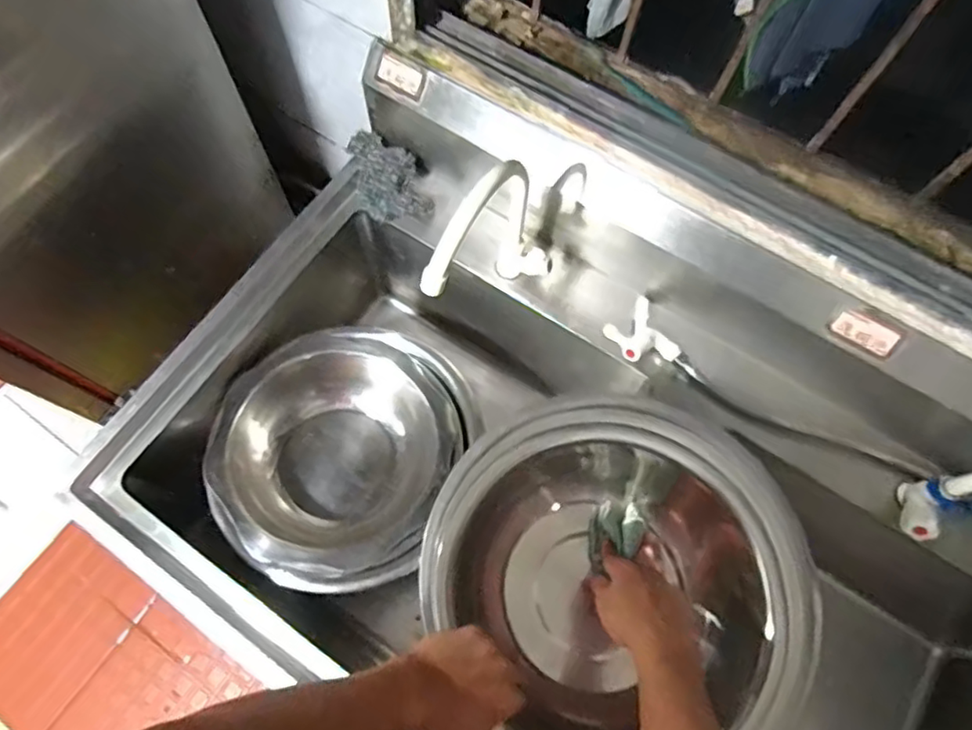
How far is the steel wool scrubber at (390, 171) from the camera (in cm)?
93.5
